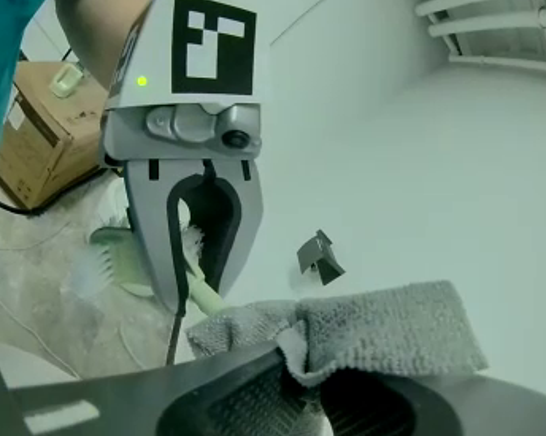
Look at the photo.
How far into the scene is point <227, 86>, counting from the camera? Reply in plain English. Around 13.1 centimetres.
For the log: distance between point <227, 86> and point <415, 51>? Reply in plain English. That's roughly 201.8 centimetres.
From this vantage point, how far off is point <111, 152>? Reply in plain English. Depth: 12.7 centimetres.
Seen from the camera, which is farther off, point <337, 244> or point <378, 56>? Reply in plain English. Farther: point <378, 56>
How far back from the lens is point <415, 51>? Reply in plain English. Roughly 138.4 centimetres.
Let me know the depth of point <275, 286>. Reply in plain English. Looks like 102.9 centimetres.
